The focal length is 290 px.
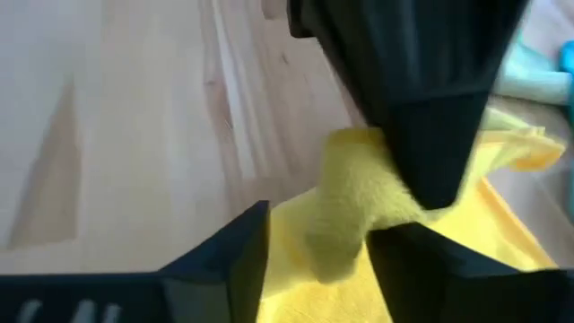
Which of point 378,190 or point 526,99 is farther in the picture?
point 526,99

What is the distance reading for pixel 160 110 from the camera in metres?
0.197

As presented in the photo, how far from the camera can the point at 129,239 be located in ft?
0.513

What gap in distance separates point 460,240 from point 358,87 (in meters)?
0.142

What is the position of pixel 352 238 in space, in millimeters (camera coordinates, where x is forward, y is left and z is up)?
(89, -18, -23)

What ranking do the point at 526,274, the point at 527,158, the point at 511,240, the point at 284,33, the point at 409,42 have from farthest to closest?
the point at 284,33 > the point at 511,240 > the point at 527,158 > the point at 409,42 > the point at 526,274

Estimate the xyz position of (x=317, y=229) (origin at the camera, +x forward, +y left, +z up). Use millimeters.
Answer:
(93, -8, -21)

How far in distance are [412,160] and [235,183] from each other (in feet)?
0.401

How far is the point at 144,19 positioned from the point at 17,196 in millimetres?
160

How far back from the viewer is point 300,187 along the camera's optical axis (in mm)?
187

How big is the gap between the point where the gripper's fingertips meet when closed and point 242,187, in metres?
0.082

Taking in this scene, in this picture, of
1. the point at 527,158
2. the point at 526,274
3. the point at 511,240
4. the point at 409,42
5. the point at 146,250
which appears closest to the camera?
the point at 526,274

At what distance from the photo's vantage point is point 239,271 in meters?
0.065

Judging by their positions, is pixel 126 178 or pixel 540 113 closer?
pixel 126 178

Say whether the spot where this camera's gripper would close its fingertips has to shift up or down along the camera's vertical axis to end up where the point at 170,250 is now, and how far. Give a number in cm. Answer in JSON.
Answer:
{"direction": "down", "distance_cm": 3.0}

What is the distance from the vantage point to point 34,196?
0.159 meters

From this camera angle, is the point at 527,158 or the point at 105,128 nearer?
the point at 527,158

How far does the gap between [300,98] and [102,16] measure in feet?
0.568

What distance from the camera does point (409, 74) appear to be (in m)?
0.074

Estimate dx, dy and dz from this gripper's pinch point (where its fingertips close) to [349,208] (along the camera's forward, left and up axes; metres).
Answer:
(-0.023, -0.007, 0.005)

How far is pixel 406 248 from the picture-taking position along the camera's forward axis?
0.239 feet

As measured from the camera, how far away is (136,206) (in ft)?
0.542

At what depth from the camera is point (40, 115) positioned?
182 mm

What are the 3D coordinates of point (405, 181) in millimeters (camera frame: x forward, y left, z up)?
(86, -34, -6)

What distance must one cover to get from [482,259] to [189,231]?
0.143 metres

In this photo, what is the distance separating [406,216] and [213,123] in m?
0.149

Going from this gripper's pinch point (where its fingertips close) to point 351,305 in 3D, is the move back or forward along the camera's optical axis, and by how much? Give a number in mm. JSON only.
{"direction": "forward", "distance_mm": 48}
